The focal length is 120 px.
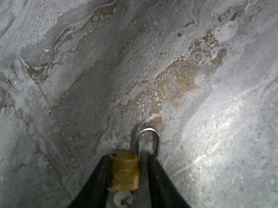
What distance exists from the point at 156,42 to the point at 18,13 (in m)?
0.17

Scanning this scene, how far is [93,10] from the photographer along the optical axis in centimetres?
10.9

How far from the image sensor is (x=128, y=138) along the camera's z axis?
10.4 cm

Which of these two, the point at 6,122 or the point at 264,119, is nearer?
the point at 264,119

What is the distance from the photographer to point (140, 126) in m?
0.10

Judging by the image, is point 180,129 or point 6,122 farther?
point 6,122

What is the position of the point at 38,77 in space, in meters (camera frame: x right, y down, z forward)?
(-0.113, -0.028, 0.120)

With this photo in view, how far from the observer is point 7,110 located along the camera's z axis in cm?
12.7

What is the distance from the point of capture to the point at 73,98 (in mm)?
113

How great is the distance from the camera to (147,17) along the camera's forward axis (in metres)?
0.10

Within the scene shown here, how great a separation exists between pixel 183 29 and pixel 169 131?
0.260ft

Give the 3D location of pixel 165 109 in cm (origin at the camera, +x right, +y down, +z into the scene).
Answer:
(2.2, 0.4, 9.9)

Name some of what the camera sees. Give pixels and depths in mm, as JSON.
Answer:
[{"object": "small brass padlock", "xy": [125, 173], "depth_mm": 92}]

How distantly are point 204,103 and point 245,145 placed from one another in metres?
0.04

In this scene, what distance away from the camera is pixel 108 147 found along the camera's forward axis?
0.11 meters

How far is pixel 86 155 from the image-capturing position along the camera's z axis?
0.361 ft

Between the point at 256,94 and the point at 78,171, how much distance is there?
0.16 meters
